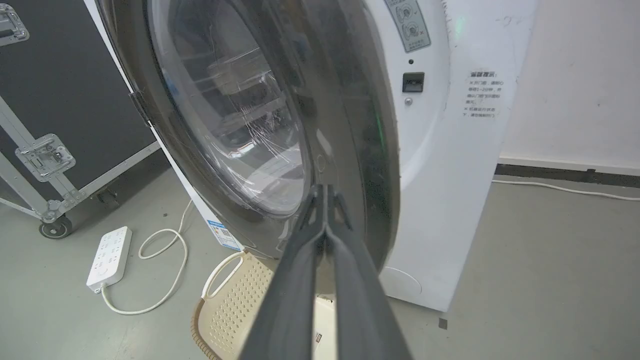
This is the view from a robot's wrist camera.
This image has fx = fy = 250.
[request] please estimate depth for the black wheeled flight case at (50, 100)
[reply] 748 millimeters from the camera.
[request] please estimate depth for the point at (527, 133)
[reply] 703 millimeters from the camera.
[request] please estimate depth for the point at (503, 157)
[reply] 768 millimeters from the camera.
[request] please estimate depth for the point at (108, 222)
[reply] 973 millimeters from the camera.
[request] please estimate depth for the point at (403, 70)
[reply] 268 millimeters from the camera.
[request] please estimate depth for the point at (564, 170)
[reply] 709 millimeters from the camera.
